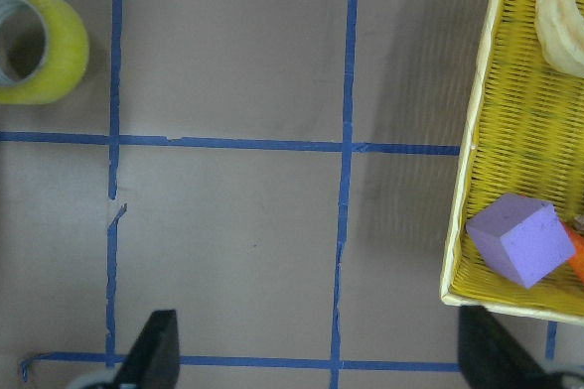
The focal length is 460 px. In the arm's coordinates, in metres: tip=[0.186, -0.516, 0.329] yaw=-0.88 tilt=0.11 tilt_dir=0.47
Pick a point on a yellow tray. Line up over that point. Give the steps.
Yellow tray: at (529, 141)
Going straight down, the gripper lands at: (288, 206)
Error right in the image ≈ 0.255 m
Error up in the image ≈ 0.065 m
Image right, in the arm's axes = (cos(yaw), sin(yaw)) = (cos(-0.88), sin(-0.88)) = (0.637, -0.771)
Image up, in the arm's axes = (-sin(yaw), cos(yaw)) = (0.771, 0.637)
Move = error right × image right + error up × image up = 0.255 × (0.637, -0.771) + 0.065 × (0.771, 0.637) = (0.213, -0.155) m
New position = tip + move = (0.186, -0.516) + (0.213, -0.155) = (0.399, -0.671) m
Distance to move = √(0.213² + (-0.155)²) = 0.263 m
Lined up to begin with (within 0.02 m)? 0.263 ≥ 0.02, so no
